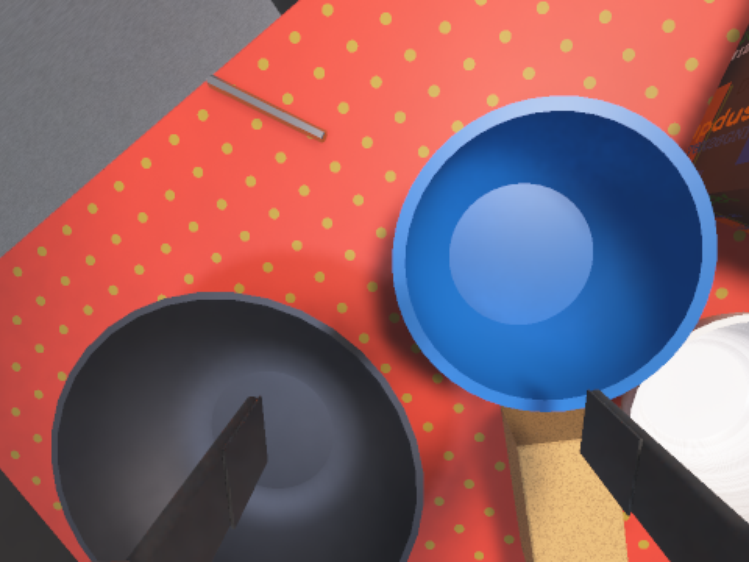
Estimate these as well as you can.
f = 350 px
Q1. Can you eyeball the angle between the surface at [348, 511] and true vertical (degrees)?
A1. 52 deg.

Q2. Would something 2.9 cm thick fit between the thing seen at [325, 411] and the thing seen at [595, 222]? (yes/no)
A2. No.

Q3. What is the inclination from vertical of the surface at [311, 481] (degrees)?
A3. 87 deg.

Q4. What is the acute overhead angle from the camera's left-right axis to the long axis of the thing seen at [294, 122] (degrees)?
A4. 25 deg.

